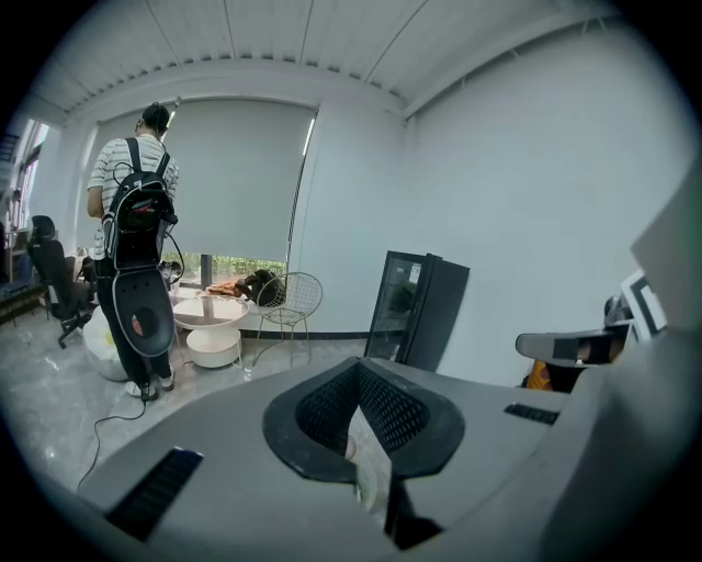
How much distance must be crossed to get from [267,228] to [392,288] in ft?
4.201

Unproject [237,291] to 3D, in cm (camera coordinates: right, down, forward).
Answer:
(-114.5, 9.5, 141.9)

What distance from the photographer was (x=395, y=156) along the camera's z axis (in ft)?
4.958

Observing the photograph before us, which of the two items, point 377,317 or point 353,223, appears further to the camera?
point 353,223

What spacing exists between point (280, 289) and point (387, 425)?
5.078 feet

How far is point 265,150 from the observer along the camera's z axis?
1.248 meters

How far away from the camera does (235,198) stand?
4.171ft

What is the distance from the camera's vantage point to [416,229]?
1414 mm

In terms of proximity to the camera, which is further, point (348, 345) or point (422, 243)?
point (348, 345)

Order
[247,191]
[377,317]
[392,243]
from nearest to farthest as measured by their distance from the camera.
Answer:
[377,317], [247,191], [392,243]

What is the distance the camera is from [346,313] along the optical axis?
1.732 metres

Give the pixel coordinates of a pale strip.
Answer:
(369, 481)

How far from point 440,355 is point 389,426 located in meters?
1.186

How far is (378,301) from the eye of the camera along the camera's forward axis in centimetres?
113.1

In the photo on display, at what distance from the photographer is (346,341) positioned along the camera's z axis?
1.764 m

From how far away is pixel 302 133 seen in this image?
4.281 feet

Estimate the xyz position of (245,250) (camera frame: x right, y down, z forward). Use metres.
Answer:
(-1.065, -0.301, 1.424)

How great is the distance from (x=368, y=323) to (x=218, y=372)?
1494 mm
